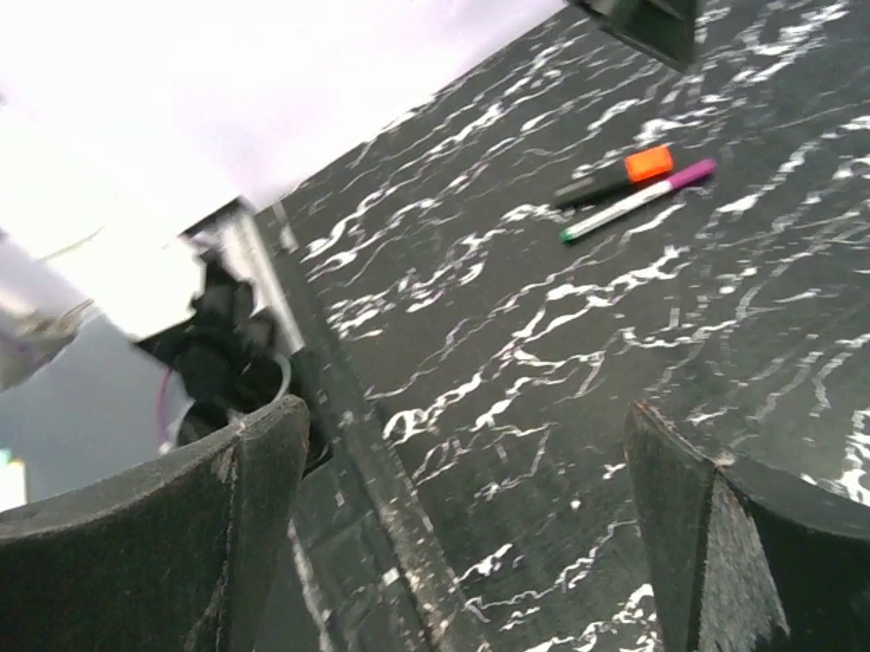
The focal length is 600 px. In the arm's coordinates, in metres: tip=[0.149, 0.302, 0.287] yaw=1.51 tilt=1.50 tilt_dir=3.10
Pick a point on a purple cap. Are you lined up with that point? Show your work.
Purple cap: pixel (700, 169)
Going straight down, the gripper lands at: (631, 615)
Gap right in the picture ~ 0.111 m
Gap up in the picture ~ 0.338 m
Picture right, in the arm's axes = (cos(yaw), sin(yaw)) = (cos(1.51), sin(1.51)) = (0.061, 0.998)
Picture up, in the arm's axes = (-sin(yaw), cos(yaw)) = (-0.998, 0.061)
Move = gap right * picture right + gap up * picture up = 0.111 * (0.061, 0.998) + 0.338 * (-0.998, 0.061) = (-0.331, 0.131) m
Goal = tip + move = (0.149, 0.302) + (-0.331, 0.131) = (-0.182, 0.433) m
Distance to move = sqrt((-0.331)**2 + 0.131**2) = 0.356 m
Lined up (within 0.02 m)? 0.356 >= 0.02, so no
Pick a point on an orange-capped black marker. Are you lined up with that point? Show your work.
Orange-capped black marker: pixel (647, 165)
Going straight down, the gripper lands at: (631, 615)
Gap right in the picture ~ 0.070 m
Gap up in the picture ~ 0.353 m
Picture right, in the arm's axes = (cos(yaw), sin(yaw)) = (cos(1.51), sin(1.51)) = (0.061, 0.998)
Picture up, in the arm's axes = (-sin(yaw), cos(yaw)) = (-0.998, 0.061)
Move = gap right * picture right + gap up * picture up = 0.070 * (0.061, 0.998) + 0.353 * (-0.998, 0.061) = (-0.348, 0.091) m
Goal = tip + move = (0.149, 0.302) + (-0.348, 0.091) = (-0.199, 0.393) m
Distance to move = sqrt((-0.348)**2 + 0.091**2) = 0.360 m
Lined up (within 0.02 m)? 0.360 >= 0.02, so no
